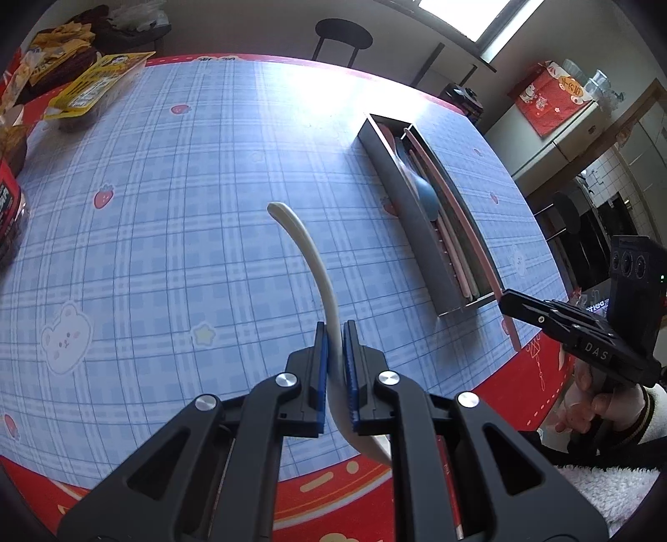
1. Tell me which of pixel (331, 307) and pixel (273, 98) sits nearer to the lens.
Measured from the camera, the closer of pixel (331, 307) and pixel (273, 98) is pixel (331, 307).
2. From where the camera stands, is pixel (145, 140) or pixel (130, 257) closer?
From the camera's viewpoint, the closer of pixel (145, 140) and pixel (130, 257) is pixel (130, 257).
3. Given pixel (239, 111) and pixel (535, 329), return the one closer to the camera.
Checking pixel (239, 111) against pixel (535, 329), the one with less depth is pixel (239, 111).
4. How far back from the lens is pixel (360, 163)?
The photo places pixel (360, 163) at a depth of 310 mm.
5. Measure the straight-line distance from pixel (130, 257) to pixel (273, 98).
A string stretched from pixel (130, 257) to pixel (273, 98) would measure 294 mm.
